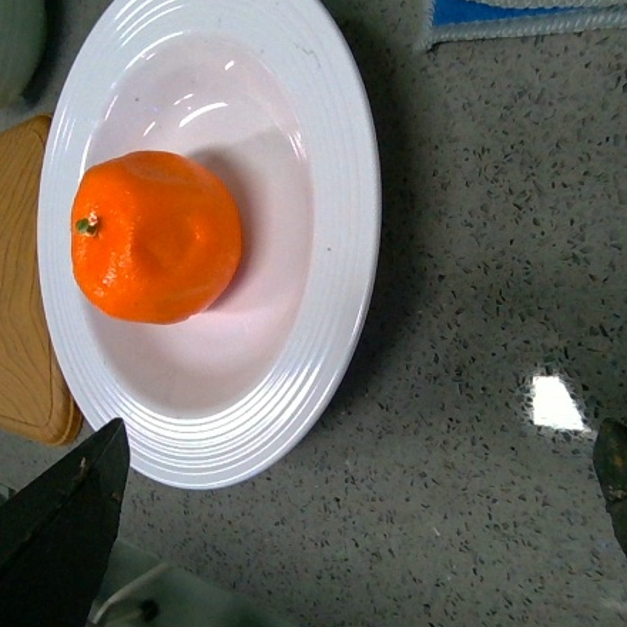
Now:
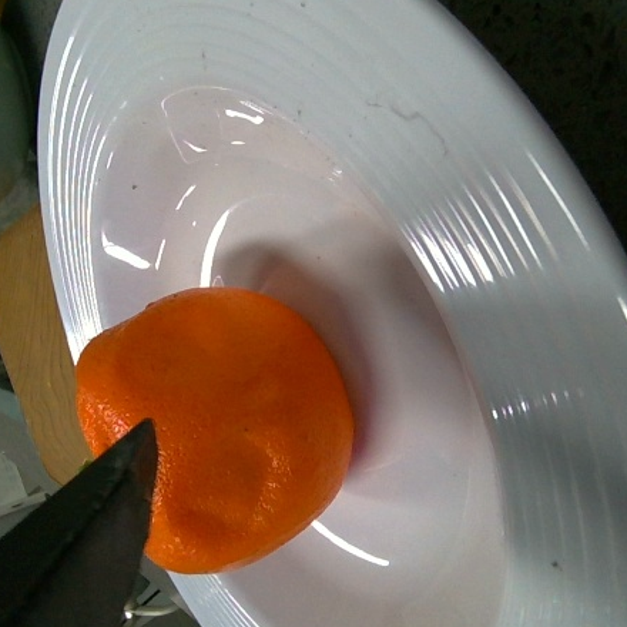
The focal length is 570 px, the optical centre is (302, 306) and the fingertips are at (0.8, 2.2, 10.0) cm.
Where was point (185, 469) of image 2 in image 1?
[148, 223]
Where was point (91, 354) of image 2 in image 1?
[102, 163]
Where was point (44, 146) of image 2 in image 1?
[84, 59]
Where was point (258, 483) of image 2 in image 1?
[186, 248]
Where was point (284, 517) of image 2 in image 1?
[194, 275]
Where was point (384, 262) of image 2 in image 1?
[283, 156]
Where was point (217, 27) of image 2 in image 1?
[235, 6]
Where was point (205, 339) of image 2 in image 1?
[173, 168]
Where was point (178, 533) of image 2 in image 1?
[135, 257]
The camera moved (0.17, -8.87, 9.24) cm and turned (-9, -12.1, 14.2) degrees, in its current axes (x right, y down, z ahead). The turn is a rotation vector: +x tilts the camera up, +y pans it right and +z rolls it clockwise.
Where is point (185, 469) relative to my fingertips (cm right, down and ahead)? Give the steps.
Same point in image 1: (148, 223)
Lens distortion: small
Without the rotation = (148, 223) rotated by (9, 12.1, -14.2) degrees = (242, 160)
Parallax in y = 160 - 469 = -309 px
Pixels from centre = 160 - 306 = -146 px
Depth = (focal length * move down - pixels from centre * move ahead) / parallax = (570 * (-8.87) - (-146) * 9.24) / (-309) = (-5055.9 - (-1349.04)) / (-309) = -3706.86 / (-309) = 12.0 cm
Right of the camera = (x - centre x) * depth / focal length = (185 - 302) * 12.0 / 570 = -2.5 cm
Down from the camera = (y - centre y) * depth / focal length = (469 - 306) * 12.0 / 570 = 3.4 cm
From the fingertips = (right, down, depth) - fingertips = (-2.5, 3.4, 12.0) - (0.8, 2.2, 10.0) = (-3.3, 1.2, 2.0) cm
Between the fingers? no
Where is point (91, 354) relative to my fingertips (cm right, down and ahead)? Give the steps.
Same point in image 1: (102, 163)
Lens distortion: small
Without the rotation = (102, 163) rotated by (9, 12.1, -14.2) degrees = (184, 114)
Parallax in y = 114 - 354 = -240 px
Pixels from centre = 114 - 306 = -192 px
Depth = (focal length * move down - pixels from centre * move ahead) / parallax = (570 * (-8.87) - (-192) * 9.24) / (-240) = (-5055.9 - (-1774.08)) / (-240) = -3281.82 / (-240) = 13.7 cm
Right of the camera = (x - centre x) * depth / focal length = (91 - 302) * 13.7 / 570 = -5.1 cm
Down from the camera = (y - centre y) * depth / focal length = (354 - 306) * 13.7 / 570 = 1.2 cm
From the fingertips = (right, down, depth) - fingertips = (-5.1, 1.2, 13.7) - (0.8, 2.2, 10.0) = (-5.9, -1.0, 3.7) cm
Between the fingers? no
